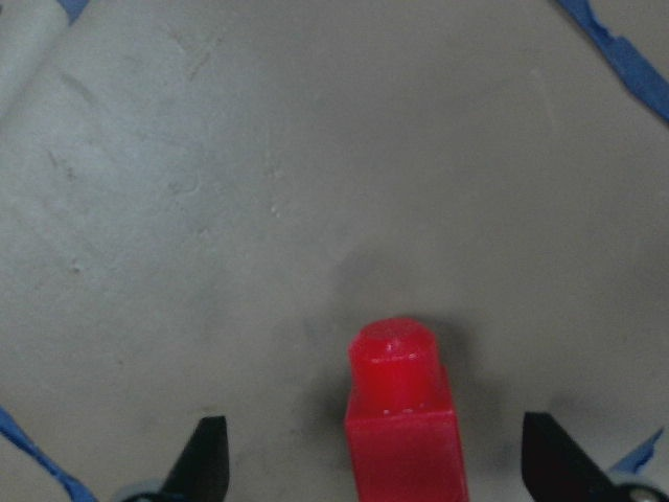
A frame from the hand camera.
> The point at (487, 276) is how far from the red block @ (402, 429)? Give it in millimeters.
Roughly 54 millimeters
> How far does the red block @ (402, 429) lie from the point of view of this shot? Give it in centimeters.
Roughly 13.3 centimeters
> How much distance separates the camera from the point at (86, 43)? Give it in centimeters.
Roughly 15.5 centimeters
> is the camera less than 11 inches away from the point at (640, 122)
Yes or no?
Yes
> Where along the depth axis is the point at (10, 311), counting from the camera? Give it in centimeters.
Roughly 17.7 centimeters
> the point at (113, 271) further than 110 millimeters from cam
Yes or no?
Yes
